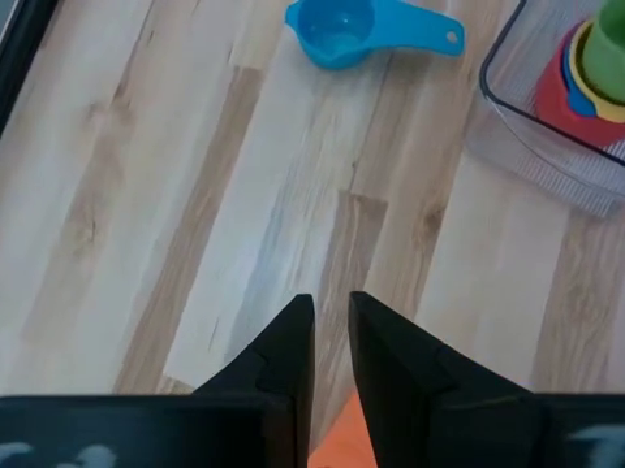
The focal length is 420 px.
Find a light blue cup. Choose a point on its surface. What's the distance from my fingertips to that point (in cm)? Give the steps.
Where the fingertips would meet: at (329, 312), depth ~ 11.0 cm
Light blue cup: at (345, 27), depth ~ 34.7 cm
Forward = object depth - fingertip depth = 34.7 - 11.0 = 23.7 cm
Right of the fingertips ~ 3.6 cm
Down from the fingertips ~ -19.4 cm
Straight-line distance = sqrt(forward**2 + right**2 + down**2) = sqrt(23.7**2 + 3.6**2 + (-19.4)**2) = 30.8 cm
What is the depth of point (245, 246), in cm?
34.5
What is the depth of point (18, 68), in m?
0.392
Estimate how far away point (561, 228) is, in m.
0.317
